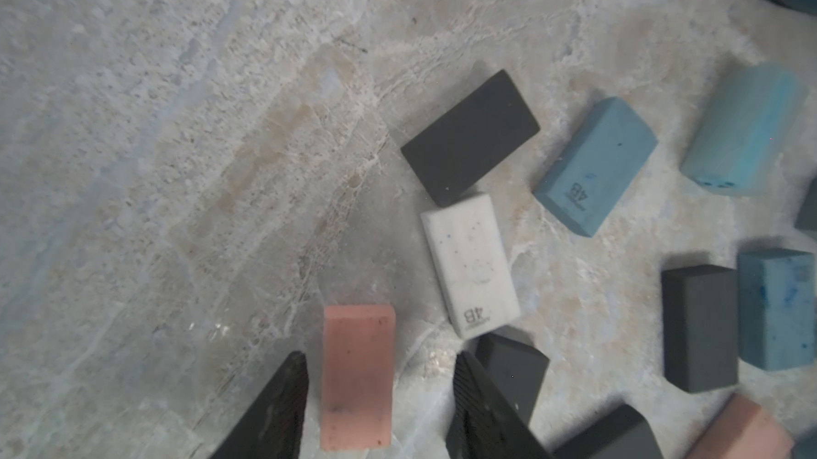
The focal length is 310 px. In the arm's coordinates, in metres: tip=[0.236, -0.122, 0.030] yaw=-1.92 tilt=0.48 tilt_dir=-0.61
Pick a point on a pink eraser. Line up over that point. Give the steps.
Pink eraser: at (358, 376)
Spot straight below the gripper: (380, 350)
Gap right in the picture ≈ -0.007 m
Gap up in the picture ≈ -0.008 m
Picture right, in the arm's axes = (cos(yaw), sin(yaw)) = (cos(-1.92), sin(-1.92)) = (-0.342, -0.940)
Picture up, in the arm's axes = (-sin(yaw), cos(yaw)) = (0.940, -0.342)
Move = gap right * picture right + gap up * picture up = -0.007 * (-0.342, -0.940) + (-0.008) * (0.940, -0.342) = (-0.005, 0.009) m
Target = tip + move = (0.236, -0.122) + (-0.005, 0.009) = (0.231, -0.113) m
Length of the move = sqrt((-0.005)^2 + 0.009^2) = 0.010 m
Already lined up (within 0.02 m)? 0.010 < 0.02, so yes
